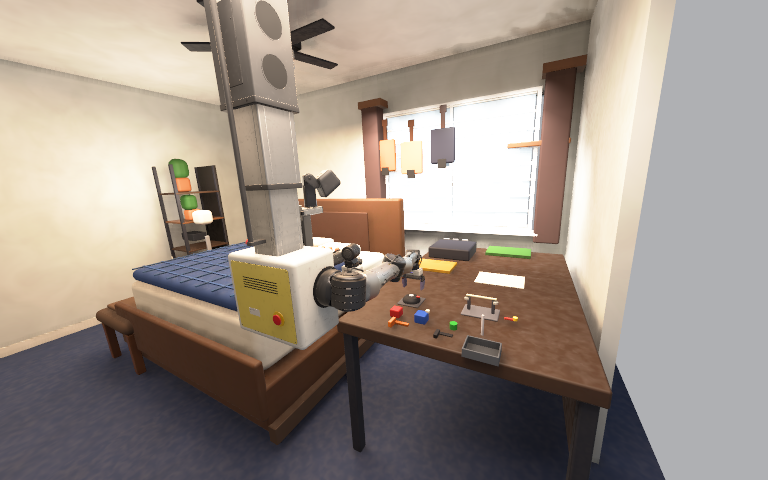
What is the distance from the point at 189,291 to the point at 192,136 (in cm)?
321.9

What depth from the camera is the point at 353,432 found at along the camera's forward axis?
1.559 m

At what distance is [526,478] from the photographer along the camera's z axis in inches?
55.30

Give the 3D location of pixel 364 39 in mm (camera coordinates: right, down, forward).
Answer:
(-181, -1866, 2503)

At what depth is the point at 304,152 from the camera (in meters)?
4.167

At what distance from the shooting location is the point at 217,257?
259.4 cm

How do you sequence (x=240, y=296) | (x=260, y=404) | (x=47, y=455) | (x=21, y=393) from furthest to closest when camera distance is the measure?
(x=21, y=393) → (x=47, y=455) → (x=260, y=404) → (x=240, y=296)

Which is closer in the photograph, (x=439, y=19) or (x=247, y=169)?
(x=247, y=169)

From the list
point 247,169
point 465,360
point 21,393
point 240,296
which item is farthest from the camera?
point 21,393

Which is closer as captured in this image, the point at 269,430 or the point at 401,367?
the point at 269,430

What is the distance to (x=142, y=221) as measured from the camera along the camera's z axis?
3574 millimetres

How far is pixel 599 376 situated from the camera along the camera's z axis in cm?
94.1

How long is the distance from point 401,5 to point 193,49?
5.725 ft

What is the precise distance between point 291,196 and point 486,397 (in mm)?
1958

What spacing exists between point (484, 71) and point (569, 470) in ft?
10.457

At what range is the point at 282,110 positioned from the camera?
0.768 meters

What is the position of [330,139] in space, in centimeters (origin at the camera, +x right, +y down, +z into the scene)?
(-77.3, -145.2, 388.7)

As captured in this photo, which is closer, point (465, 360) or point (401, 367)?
point (465, 360)

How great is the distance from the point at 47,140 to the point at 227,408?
3.432m

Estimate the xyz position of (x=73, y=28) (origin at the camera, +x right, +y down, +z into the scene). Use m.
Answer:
(-2.466, -1.680, 2.137)

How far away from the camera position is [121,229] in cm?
339.6

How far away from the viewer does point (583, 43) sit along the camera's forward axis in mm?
2390

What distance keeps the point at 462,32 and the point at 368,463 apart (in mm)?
3389
